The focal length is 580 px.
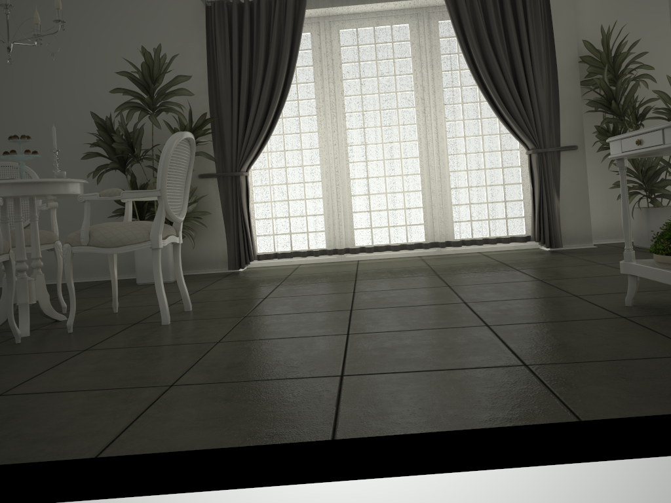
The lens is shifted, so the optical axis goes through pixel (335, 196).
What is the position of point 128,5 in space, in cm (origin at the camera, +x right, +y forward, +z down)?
(-206, 575, -190)

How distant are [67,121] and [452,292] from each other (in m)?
4.29

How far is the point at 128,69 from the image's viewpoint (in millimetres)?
5742

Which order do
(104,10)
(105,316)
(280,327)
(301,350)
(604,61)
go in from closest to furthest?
(301,350) < (280,327) < (105,316) < (604,61) < (104,10)

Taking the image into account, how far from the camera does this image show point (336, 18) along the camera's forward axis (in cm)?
560

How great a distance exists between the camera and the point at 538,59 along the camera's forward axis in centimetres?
529

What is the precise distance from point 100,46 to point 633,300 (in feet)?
17.1

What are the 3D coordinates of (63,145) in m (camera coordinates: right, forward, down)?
(-2.71, 5.77, -0.51)

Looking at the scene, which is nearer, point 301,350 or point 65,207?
point 301,350

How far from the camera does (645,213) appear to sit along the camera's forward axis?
5.03m

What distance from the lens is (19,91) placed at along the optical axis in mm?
5798

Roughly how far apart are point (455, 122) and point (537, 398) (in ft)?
13.4

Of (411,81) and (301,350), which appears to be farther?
(411,81)

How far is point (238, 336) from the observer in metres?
2.70

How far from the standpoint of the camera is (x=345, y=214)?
5.60 m

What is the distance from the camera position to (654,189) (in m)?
4.93

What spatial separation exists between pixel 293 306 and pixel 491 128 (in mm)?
2948

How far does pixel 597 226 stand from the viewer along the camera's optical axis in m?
5.77

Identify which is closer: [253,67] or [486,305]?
[486,305]

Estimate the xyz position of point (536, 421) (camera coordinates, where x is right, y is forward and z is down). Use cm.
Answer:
(50, 145, 56)

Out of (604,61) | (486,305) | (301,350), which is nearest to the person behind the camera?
(301,350)

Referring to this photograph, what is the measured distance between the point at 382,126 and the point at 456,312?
9.74ft

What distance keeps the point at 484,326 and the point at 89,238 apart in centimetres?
207
